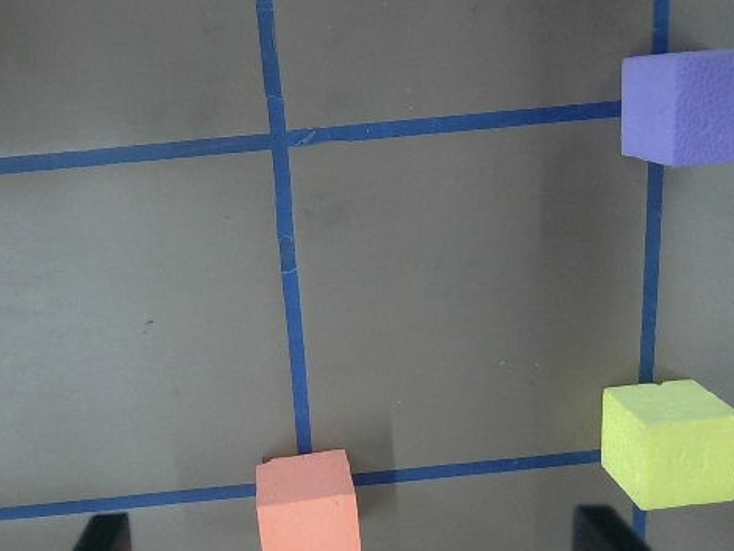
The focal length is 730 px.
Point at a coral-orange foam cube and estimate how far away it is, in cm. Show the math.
Position in the image: (306, 497)
Edge pixels: (260, 525), (356, 512)
Apparent span = √((356 − 260)² + (525 − 512)²) = 97 px
Physical span ≈ 5.8 cm
Distance = focal length × physical span / apparent span = 730 × 5.8 / 97 = 43.6 cm
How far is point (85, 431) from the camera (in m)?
0.49
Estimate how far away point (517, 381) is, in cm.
49.0
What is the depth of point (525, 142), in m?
0.45
